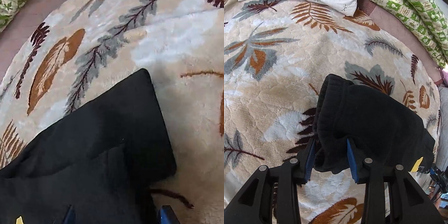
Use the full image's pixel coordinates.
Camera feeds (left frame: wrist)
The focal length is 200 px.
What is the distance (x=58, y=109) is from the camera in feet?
0.89

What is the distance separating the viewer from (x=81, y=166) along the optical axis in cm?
17.0

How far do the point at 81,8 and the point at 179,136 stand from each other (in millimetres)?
363

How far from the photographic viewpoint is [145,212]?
0.409ft

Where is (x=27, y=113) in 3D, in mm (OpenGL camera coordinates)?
(-147, 3, -328)

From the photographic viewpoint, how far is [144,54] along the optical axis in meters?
0.21

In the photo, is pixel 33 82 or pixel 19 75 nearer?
pixel 33 82

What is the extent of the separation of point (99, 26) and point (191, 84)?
19.6 centimetres

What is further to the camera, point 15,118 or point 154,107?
point 15,118

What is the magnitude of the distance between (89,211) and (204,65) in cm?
15.6

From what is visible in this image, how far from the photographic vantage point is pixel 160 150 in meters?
0.14

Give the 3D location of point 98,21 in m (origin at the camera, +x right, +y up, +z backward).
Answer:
(-0.022, 0.150, -0.306)

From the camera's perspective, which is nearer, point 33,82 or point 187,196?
point 187,196

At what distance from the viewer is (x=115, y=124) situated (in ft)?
0.57

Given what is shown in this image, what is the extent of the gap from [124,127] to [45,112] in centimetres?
16.7

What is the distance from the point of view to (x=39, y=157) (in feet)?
0.75

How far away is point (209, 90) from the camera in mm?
145

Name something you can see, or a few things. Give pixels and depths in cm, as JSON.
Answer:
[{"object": "pants", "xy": [83, 180], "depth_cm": 16.2}]
